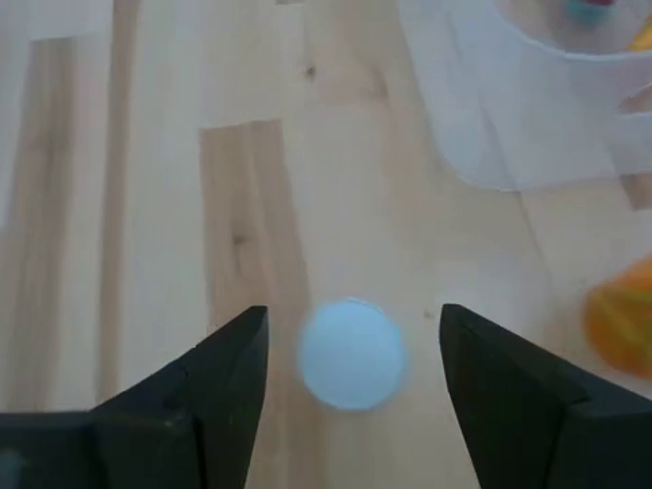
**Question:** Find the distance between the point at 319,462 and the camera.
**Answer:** 6 inches

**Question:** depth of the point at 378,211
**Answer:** 7 inches

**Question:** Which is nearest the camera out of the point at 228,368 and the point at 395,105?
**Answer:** the point at 228,368

